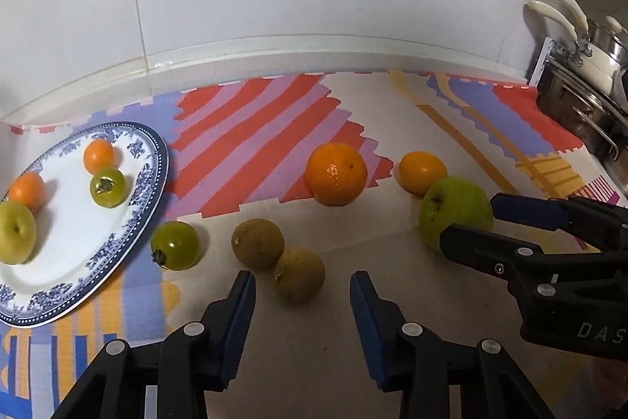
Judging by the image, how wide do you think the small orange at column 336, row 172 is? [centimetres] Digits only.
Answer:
4
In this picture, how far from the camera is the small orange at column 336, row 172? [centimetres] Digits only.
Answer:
17
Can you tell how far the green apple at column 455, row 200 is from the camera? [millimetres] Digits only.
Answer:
137
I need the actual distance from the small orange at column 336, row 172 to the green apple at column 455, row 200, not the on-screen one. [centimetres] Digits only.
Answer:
7
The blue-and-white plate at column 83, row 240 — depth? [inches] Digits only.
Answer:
6
